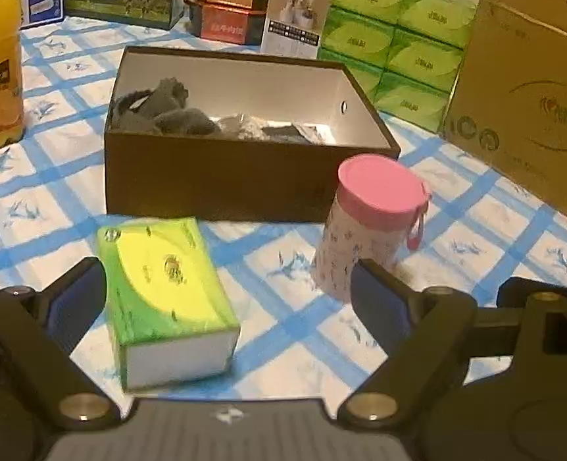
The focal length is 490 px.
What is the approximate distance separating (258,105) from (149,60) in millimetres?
187

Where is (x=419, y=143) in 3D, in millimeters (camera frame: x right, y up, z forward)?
(240, 145, 828)

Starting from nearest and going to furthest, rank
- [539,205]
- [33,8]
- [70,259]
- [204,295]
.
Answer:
[204,295]
[70,259]
[539,205]
[33,8]

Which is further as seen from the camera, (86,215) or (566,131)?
(566,131)

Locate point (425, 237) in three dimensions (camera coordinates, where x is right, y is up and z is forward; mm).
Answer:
(191, -13, 644)

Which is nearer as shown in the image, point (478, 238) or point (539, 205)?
point (478, 238)

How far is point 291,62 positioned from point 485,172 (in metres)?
0.382

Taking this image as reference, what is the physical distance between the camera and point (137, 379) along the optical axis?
0.391 m

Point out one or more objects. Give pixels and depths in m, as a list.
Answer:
- green-and-yellow tissue pack (170, 303): 0.385 m

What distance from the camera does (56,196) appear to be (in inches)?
22.10

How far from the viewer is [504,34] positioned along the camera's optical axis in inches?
27.31

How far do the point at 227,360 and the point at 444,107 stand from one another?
0.632 metres

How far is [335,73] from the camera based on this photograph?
2.434 feet

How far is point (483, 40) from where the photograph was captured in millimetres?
726

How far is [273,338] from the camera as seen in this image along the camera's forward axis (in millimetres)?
483

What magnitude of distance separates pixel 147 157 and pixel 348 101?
0.347 metres

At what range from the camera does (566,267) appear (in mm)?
636

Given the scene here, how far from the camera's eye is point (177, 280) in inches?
15.94
